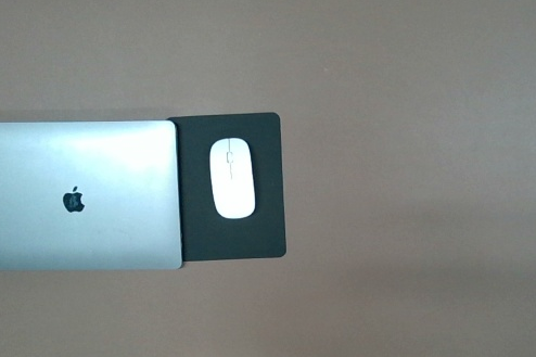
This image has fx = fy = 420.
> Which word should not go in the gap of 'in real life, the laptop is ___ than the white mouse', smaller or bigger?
Smaller.
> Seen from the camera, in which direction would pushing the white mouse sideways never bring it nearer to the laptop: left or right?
Right.
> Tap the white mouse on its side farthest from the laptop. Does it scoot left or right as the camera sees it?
Left.
